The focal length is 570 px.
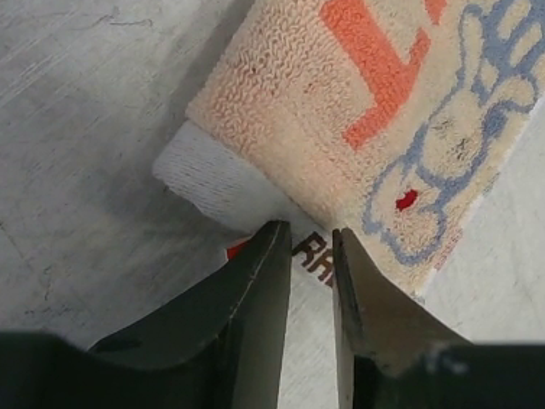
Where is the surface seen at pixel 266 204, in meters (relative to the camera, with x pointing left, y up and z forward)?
(0.001, 0.000, 0.141)

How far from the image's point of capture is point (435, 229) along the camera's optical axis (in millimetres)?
192

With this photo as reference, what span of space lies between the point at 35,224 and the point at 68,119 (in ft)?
0.073

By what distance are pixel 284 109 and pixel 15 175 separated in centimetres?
5.7

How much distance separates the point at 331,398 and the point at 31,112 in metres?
0.150

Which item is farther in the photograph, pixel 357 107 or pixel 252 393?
pixel 357 107

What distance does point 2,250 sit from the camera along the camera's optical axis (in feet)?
0.380

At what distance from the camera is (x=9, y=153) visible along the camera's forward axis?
0.109 m

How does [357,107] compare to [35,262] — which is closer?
[35,262]

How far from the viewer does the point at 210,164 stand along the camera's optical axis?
12.7 centimetres

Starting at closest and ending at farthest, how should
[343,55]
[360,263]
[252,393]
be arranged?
[252,393], [360,263], [343,55]

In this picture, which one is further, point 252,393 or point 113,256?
point 113,256

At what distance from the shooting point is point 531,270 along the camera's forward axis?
0.280 metres

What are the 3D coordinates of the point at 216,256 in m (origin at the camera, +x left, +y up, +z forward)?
(0.014, -0.013, 0.149)

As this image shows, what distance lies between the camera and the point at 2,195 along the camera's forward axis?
0.365ft

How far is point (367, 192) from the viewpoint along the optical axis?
161 millimetres

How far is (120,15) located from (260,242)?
5.5 centimetres

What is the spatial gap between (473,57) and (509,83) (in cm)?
2.6

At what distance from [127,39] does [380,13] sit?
2.39 inches

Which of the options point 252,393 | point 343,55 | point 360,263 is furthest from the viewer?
point 343,55

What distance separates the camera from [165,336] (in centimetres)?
8.0

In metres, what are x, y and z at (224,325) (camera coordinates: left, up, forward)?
(0.007, -0.017, 0.084)

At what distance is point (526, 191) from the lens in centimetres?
24.4
